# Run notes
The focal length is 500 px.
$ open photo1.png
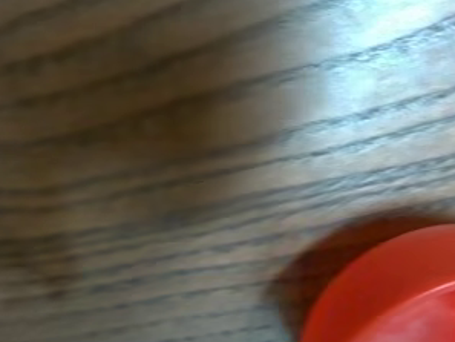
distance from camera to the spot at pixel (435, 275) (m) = 0.086
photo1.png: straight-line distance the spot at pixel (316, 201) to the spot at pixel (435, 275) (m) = 0.030
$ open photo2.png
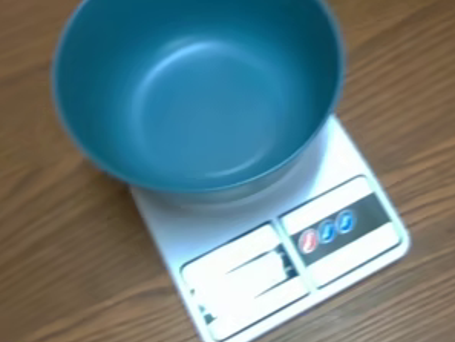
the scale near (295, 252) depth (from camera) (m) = 0.324
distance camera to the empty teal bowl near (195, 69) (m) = 0.361
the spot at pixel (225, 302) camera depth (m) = 0.316
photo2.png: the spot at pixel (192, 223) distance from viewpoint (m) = 0.335
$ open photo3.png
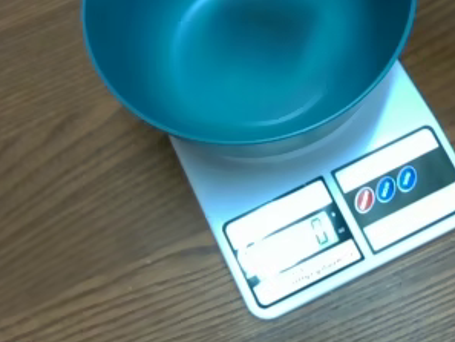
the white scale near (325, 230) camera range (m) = 0.288
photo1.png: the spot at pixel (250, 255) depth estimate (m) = 0.111
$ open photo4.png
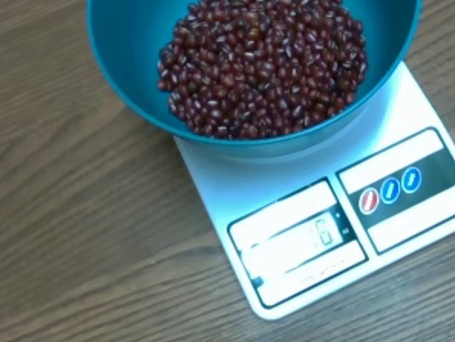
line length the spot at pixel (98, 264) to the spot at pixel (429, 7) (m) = 0.287
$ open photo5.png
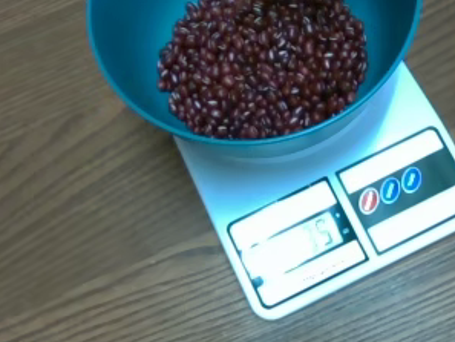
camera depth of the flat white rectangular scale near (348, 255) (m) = 0.284
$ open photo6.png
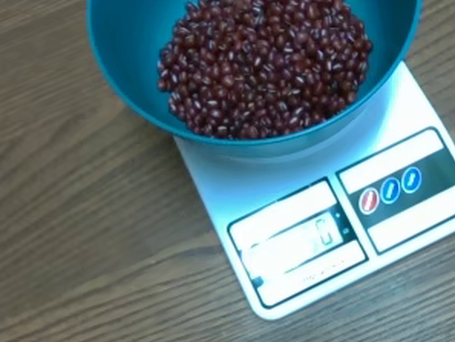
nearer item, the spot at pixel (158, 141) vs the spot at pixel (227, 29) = spot at pixel (227, 29)
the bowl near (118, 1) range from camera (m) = 0.282
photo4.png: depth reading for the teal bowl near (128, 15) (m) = 0.290
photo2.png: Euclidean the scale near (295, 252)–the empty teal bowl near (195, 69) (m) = 0.146
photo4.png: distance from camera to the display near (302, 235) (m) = 0.290
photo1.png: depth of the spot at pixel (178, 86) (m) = 0.103
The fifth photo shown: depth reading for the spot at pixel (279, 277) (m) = 0.287
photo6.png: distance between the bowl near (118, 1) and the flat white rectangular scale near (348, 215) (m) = 0.176
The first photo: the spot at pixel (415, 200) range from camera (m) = 0.106
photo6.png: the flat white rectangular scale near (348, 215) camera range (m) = 0.289
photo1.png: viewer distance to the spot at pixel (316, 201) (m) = 0.107
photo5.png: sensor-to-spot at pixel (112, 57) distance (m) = 0.268
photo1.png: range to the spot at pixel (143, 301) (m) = 0.114
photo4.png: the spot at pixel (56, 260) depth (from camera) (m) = 0.333
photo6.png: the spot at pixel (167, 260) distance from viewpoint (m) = 0.320
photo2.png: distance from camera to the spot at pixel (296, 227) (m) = 0.329
